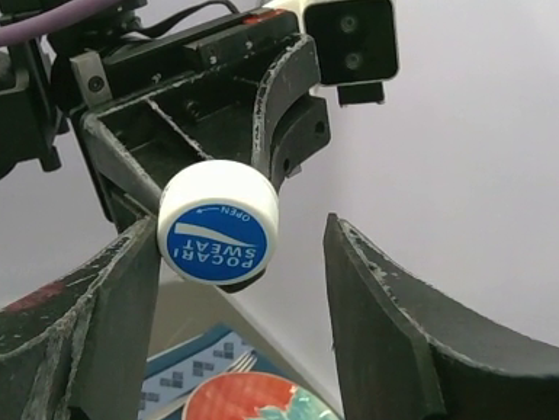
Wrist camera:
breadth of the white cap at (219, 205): 28mm.
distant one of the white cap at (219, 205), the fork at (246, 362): The fork.
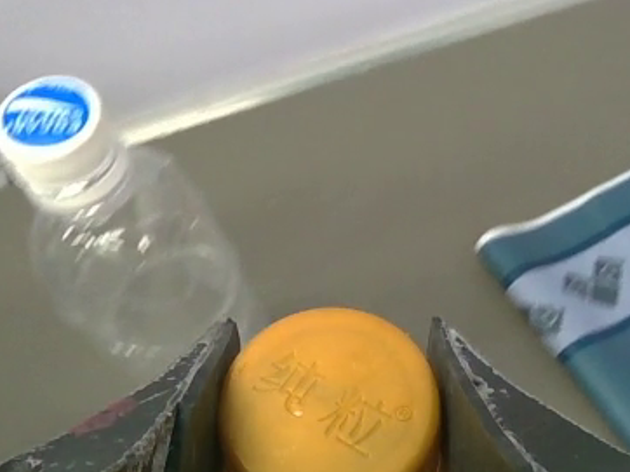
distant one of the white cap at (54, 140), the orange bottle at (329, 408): The white cap.
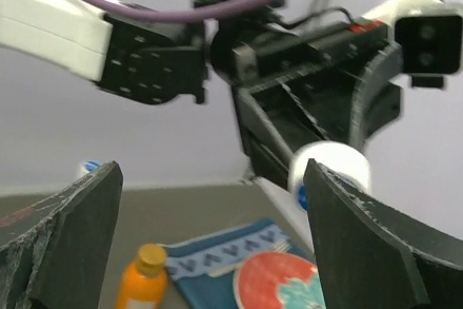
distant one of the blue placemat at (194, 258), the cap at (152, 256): The blue placemat.
